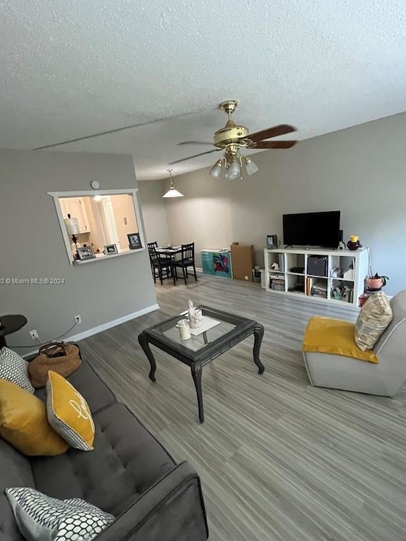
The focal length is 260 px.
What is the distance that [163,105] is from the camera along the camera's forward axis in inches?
85.4

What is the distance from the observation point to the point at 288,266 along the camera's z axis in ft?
14.6

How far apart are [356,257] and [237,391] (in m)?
2.51

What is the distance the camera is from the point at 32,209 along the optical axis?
10.1ft

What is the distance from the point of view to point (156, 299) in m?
4.76

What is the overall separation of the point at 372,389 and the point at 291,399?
64 cm

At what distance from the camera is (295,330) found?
3196 millimetres

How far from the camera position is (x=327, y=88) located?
2.24 metres

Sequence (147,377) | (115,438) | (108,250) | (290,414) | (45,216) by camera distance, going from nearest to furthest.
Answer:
(115,438)
(290,414)
(147,377)
(45,216)
(108,250)

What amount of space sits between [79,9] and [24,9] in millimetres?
216

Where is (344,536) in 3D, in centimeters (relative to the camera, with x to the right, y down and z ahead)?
(69, 130, 119)

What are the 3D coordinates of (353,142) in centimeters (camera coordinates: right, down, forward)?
(208, -175, 363)

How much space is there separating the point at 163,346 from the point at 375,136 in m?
3.74

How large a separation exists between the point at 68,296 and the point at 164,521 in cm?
310

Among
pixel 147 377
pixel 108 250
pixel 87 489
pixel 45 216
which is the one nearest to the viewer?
pixel 87 489

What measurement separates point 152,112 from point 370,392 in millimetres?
2975

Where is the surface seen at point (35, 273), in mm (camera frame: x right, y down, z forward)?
(-2079, 48, 3158)

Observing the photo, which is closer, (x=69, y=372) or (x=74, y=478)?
(x=74, y=478)

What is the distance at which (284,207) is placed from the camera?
15.2 ft

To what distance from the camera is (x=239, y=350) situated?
287 centimetres

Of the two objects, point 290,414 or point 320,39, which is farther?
point 290,414

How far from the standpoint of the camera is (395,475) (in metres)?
1.43

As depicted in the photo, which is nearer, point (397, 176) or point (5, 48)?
point (5, 48)
